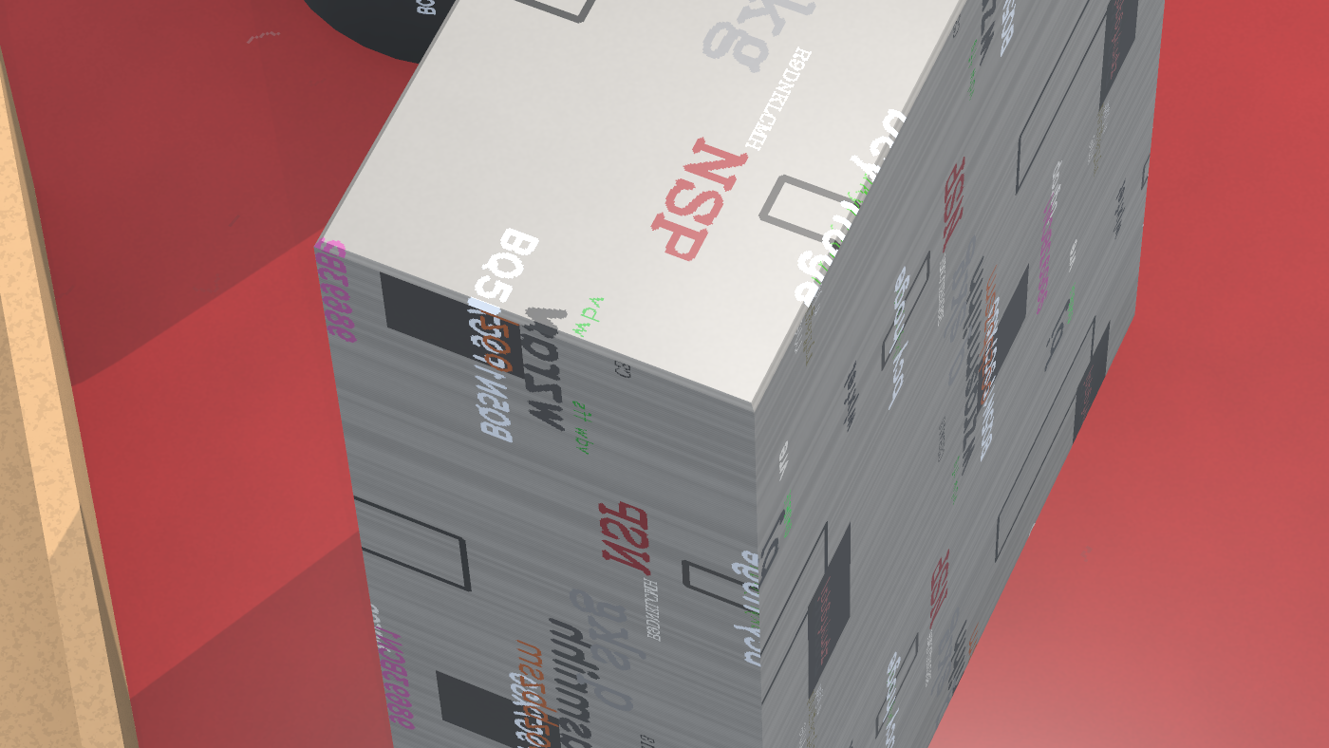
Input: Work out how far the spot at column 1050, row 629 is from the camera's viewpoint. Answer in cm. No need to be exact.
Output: 89
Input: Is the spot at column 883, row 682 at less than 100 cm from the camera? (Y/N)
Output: Y.
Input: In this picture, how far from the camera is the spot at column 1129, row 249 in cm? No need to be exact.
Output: 89
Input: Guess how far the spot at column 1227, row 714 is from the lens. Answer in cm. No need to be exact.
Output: 88
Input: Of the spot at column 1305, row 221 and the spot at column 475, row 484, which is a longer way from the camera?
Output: spot at column 1305, row 221
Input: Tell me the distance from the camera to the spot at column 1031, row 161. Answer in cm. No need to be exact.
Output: 78
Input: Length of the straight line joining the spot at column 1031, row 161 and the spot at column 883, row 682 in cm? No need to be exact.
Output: 9
